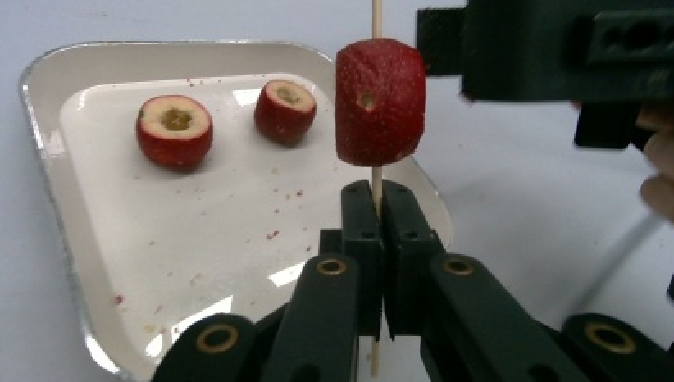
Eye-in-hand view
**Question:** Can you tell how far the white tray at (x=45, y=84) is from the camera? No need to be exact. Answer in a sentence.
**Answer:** The distance between the lens and the white tray at (x=45, y=84) is 14 centimeters.

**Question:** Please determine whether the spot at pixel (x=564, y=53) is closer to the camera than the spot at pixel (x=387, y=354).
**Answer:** yes

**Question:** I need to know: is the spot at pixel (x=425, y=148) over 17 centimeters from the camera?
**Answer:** yes

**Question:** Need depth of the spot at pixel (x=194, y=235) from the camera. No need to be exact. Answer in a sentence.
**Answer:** The picture puts the spot at pixel (x=194, y=235) at a depth of 14 centimeters.

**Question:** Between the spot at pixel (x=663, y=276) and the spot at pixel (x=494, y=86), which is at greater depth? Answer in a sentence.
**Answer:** Comparing the spot at pixel (x=663, y=276) with the spot at pixel (x=494, y=86), the object at greater depth is the spot at pixel (x=663, y=276).

